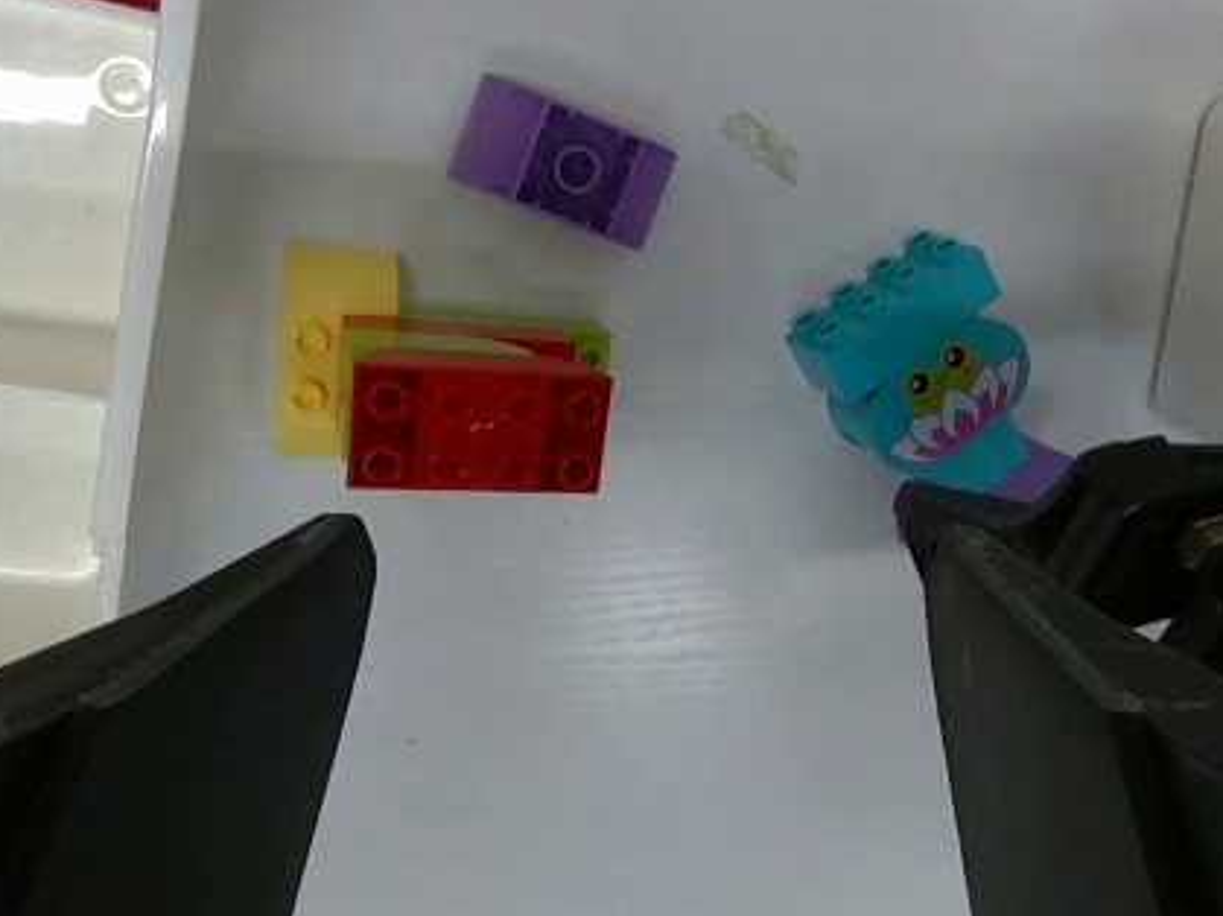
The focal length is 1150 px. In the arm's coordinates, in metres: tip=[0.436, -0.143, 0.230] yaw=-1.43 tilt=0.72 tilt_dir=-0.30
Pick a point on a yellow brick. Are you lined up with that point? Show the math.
Yellow brick: at (334, 284)
Going straight down, the gripper lands at: (447, 345)
Offset right in the picture ≈ -0.024 m
Offset up in the picture ≈ 0.010 m
Picture right, in the arm's axes = (cos(yaw), sin(yaw)) = (cos(-1.43), sin(-1.43)) = (0.140, -0.990)
Picture up, in the arm's axes = (-sin(yaw), cos(yaw)) = (0.990, 0.140)
Move = offset right * picture right + offset up * picture up = -0.024 * (0.140, -0.990) + 0.010 * (0.990, 0.140) = (0.007, 0.025) m
New position = tip + move = (0.436, -0.143) + (0.007, 0.025) = (0.443, -0.118) m
Length of the move = sqrt(0.007^2 + 0.025^2) = 0.026 m
Lined up (within 0.02 m)? 0.026 >= 0.02, so no
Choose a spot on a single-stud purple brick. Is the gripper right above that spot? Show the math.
Single-stud purple brick: at (535, 147)
Going straight down, the gripper lands at: (447, 345)
Offset right in the picture ≈ 0.034 m
Offset up in the picture ≈ 0.048 m
Picture right, in the arm's axes = (cos(yaw), sin(yaw)) = (cos(-1.43), sin(-1.43)) = (0.140, -0.990)
Picture up, in the arm's axes = (-sin(yaw), cos(yaw)) = (0.990, 0.140)
Move = offset right * picture right + offset up * picture up = 0.034 * (0.140, -0.990) + 0.048 * (0.990, 0.140) = (0.052, -0.027) m
New position = tip + move = (0.436, -0.143) + (0.052, -0.027) = (0.488, -0.170) m
Length of the move = sqrt(0.052^2 + (-0.027)^2) = 0.059 m
Lined up (within 0.02 m)? 0.059 >= 0.02, so no
